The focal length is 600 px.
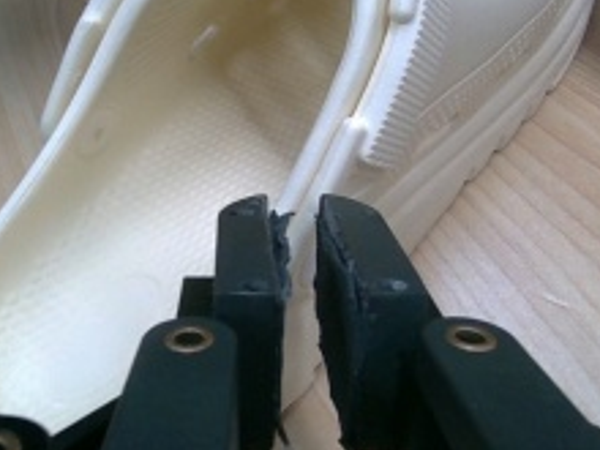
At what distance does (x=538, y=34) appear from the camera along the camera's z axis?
0.574 feet

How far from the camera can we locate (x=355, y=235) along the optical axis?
92mm

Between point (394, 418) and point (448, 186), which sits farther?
point (448, 186)

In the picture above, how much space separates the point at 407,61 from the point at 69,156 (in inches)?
4.29

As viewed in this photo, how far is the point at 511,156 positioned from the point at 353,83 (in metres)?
0.100

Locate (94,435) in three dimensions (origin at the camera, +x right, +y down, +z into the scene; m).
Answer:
(-0.023, 0.023, 0.064)

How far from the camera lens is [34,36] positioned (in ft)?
0.903

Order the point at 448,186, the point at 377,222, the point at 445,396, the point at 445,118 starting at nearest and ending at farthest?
the point at 445,396, the point at 377,222, the point at 445,118, the point at 448,186

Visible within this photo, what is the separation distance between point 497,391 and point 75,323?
14.8cm

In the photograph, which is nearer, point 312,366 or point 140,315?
point 312,366

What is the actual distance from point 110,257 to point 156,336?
125 millimetres

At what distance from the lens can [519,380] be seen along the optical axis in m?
0.067

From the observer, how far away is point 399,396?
0.261 ft

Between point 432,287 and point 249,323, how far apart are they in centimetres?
11.2

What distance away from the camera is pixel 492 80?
0.168 metres

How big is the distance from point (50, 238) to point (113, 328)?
3.4cm

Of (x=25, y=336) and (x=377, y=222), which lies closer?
(x=377, y=222)

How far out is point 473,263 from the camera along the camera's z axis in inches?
7.17

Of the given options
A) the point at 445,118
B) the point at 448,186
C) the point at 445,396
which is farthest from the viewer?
the point at 448,186

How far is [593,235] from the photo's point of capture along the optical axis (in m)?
0.181

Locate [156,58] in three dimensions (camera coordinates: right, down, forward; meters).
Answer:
(-0.044, -0.052, 0.179)

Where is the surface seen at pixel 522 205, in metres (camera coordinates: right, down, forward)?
(0.068, -0.006, 0.189)

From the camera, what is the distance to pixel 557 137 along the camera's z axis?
200 mm
